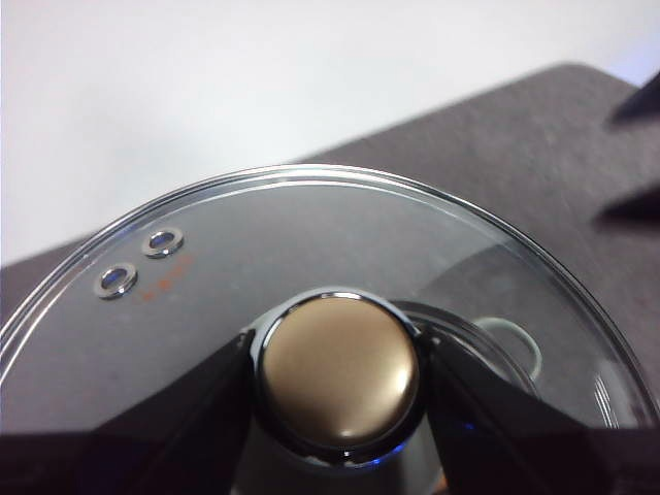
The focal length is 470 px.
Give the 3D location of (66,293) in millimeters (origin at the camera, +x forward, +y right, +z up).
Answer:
(177, -102, -17)

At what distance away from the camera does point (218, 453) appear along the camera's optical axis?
96 millimetres

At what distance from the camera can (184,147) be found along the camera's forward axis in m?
0.73

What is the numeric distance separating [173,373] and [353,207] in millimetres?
100

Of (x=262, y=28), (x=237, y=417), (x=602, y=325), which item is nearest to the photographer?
(x=237, y=417)

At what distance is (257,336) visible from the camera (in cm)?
12.0

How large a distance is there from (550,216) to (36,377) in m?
0.70

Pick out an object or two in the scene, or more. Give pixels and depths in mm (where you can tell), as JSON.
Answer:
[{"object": "glass lid", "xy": [309, 257]}, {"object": "knob", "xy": [338, 377], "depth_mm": 110}]

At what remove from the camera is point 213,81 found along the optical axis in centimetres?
69.6

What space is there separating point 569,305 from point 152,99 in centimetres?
64.3

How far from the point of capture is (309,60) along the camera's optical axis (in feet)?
2.46

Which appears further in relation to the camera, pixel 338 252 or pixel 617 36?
pixel 617 36

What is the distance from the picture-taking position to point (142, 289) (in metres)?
0.18

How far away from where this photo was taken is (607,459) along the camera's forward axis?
5.3cm

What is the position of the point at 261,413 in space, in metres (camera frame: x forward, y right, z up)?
(0.110, -0.018, -0.039)

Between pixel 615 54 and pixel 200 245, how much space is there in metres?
1.22

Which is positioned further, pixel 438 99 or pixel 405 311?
pixel 438 99

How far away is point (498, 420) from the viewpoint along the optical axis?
0.08 metres
